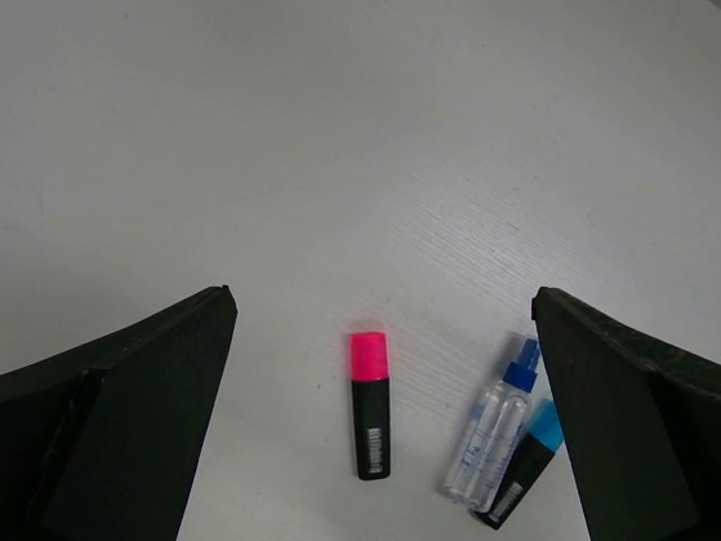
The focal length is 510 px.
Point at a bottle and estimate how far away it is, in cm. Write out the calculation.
Pixel: (501, 409)
Edges: (463, 503), (531, 338)
Size in the image = √((531 − 463)² + (503 − 338)²) = 178 px
Actual size ≈ 12.9 cm
Depth = focal length × actual size ÷ size in the image = 510 × 12.9 ÷ 178 = 37.0 cm
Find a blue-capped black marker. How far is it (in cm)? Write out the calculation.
Pixel: (538, 447)
Edges: (512, 458), (539, 477)
Size in the image = √((539 − 512)² + (477 − 458)²) = 33 px
Actual size ≈ 2.5 cm
Depth = focal length × actual size ÷ size in the image = 510 × 2.5 ÷ 33 = 38.6 cm
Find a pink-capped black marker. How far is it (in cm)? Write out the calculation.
Pixel: (369, 345)
Edges: (369, 332), (373, 479)
Size in the image = √((373 − 369)² + (479 − 332)²) = 147 px
Actual size ≈ 10.6 cm
Depth = focal length × actual size ÷ size in the image = 510 × 10.6 ÷ 147 = 36.8 cm
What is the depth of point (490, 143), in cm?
40.2
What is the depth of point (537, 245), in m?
0.406
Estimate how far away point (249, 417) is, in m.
0.357
